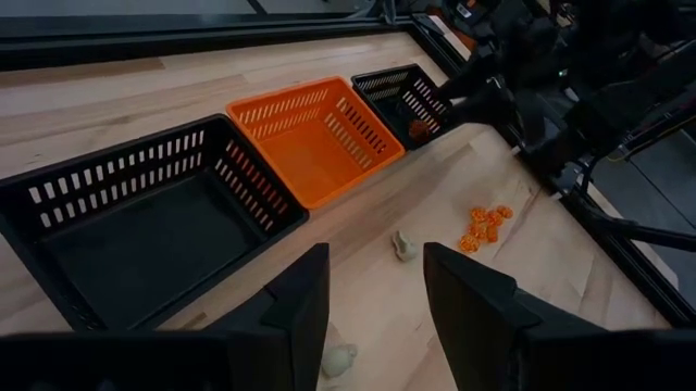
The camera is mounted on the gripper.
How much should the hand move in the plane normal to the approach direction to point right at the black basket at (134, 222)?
17.1 centimetres to the left / 5.0 centimetres down
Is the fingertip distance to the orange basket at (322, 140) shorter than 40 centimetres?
Yes
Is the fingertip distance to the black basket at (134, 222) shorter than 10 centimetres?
No
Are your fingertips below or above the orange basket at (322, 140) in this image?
Below
